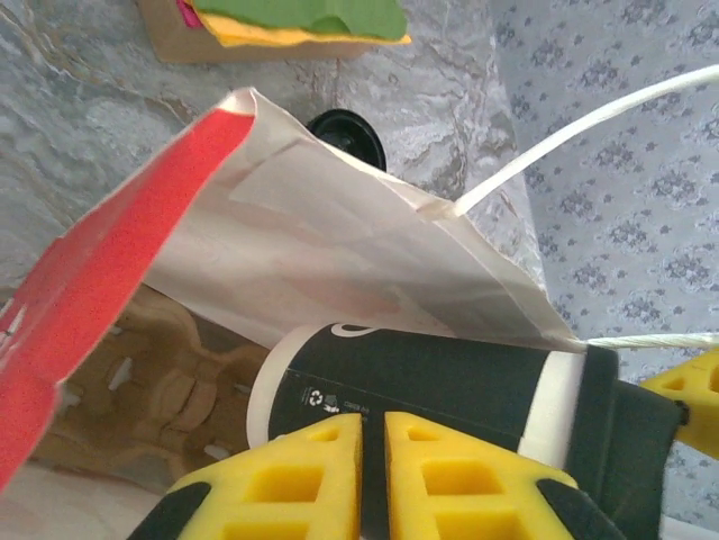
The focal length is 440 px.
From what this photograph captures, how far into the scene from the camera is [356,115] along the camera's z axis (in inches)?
15.37

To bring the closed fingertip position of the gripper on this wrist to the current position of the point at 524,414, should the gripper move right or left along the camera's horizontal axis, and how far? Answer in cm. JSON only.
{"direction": "right", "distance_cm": 3.9}

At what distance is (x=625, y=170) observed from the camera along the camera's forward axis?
2.033ft

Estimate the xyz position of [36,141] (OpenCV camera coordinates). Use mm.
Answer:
(-206, -81, 273)

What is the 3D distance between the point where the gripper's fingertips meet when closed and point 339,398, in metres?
0.047

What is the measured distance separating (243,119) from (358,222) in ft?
0.186

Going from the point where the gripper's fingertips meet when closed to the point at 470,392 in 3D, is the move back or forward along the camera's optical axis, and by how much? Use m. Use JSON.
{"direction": "forward", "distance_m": 0.030}

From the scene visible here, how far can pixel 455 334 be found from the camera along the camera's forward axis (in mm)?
188

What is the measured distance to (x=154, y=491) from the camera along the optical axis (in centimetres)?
26.5

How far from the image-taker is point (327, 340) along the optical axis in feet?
0.529

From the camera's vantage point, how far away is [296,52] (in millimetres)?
378

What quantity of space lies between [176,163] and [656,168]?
680mm

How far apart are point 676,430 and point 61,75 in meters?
0.366

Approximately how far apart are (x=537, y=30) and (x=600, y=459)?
0.729 m

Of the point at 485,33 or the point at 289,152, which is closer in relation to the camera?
the point at 289,152

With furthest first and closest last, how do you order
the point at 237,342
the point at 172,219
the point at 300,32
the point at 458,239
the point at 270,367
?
the point at 300,32
the point at 237,342
the point at 270,367
the point at 458,239
the point at 172,219

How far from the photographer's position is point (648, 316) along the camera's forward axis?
0.638 m

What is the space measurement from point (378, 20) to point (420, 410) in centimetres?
35.0

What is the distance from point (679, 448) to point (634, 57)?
0.560 metres

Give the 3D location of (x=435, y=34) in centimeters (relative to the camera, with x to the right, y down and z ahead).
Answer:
(8.6, -29.0, 53.9)

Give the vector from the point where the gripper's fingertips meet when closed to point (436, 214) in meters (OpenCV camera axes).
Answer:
(0.018, -0.050, 0.024)

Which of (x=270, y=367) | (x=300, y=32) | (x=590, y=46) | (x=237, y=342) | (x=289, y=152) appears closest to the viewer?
(x=289, y=152)

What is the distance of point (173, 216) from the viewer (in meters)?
0.069

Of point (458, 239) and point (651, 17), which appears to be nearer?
point (458, 239)

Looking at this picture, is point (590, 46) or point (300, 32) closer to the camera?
point (300, 32)

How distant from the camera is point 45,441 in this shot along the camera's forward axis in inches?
9.04

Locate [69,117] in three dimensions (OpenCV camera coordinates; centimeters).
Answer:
(-19.3, -10.0, 28.5)
